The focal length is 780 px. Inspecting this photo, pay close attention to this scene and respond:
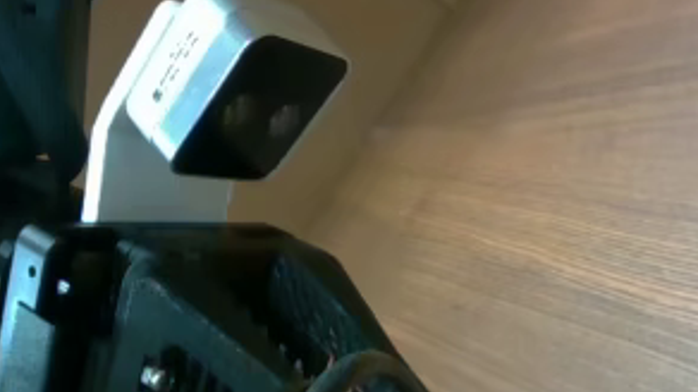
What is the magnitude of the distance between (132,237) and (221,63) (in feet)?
0.156

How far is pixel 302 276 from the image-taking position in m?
0.217

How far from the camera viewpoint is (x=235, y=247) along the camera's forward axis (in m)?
0.210

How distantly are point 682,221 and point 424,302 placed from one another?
21.4cm

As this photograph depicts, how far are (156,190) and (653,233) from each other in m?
0.297

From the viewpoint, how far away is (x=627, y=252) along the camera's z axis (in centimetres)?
43.7

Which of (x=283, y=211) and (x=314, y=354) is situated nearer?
(x=314, y=354)

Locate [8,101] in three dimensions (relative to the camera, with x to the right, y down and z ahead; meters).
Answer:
(-0.106, -0.030, 0.232)

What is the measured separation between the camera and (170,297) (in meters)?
0.170

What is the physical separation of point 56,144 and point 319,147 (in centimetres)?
70.3

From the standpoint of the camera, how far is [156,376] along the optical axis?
0.567 ft

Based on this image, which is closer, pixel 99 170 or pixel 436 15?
pixel 99 170

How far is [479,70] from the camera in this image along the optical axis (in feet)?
2.551

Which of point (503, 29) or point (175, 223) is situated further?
point (503, 29)

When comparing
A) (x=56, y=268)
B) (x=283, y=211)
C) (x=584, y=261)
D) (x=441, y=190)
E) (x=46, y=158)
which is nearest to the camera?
(x=56, y=268)

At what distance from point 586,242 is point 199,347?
0.348 m

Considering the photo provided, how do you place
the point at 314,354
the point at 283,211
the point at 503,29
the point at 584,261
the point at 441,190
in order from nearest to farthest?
1. the point at 314,354
2. the point at 584,261
3. the point at 441,190
4. the point at 503,29
5. the point at 283,211

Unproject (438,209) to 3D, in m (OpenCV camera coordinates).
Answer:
(0.071, 0.013, 0.664)

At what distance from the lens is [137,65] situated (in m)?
0.199

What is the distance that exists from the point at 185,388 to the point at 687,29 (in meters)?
0.446

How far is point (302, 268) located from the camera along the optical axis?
0.218 meters

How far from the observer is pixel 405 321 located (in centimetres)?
59.5

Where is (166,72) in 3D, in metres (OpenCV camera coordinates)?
(-0.045, -0.030, 0.191)
